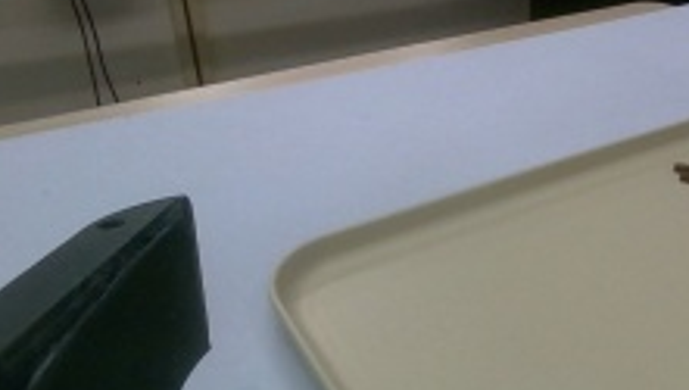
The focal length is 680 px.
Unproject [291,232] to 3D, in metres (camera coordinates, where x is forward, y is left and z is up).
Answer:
(0.324, 0.023, -0.017)

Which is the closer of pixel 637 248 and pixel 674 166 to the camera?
pixel 637 248

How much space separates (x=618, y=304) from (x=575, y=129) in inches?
6.68

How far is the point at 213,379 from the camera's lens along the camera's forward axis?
9.62 inches

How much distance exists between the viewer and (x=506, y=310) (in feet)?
0.835

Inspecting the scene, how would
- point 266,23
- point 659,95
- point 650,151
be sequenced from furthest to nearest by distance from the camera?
1. point 266,23
2. point 659,95
3. point 650,151

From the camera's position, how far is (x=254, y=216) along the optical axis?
33.9 cm

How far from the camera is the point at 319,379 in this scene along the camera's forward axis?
221 millimetres

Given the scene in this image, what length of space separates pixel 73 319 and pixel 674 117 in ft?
1.329

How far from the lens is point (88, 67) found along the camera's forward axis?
151.4 cm

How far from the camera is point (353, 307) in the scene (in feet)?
0.876

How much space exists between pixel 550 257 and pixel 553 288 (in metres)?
0.022

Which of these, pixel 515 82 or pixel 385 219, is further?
pixel 515 82

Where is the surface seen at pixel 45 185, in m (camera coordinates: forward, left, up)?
(0.391, 0.158, 0.005)

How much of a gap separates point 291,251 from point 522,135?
17.6cm

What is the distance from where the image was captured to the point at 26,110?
1.506 metres

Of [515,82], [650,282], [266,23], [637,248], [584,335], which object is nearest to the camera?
[584,335]

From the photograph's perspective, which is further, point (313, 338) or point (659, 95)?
point (659, 95)

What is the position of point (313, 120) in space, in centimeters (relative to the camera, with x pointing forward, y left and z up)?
(44.1, 1.8, 4.8)

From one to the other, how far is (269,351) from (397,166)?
0.490ft

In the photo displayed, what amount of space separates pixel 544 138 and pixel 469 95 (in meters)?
0.084

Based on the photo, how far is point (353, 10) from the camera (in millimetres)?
1681

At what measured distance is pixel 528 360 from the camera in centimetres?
23.0
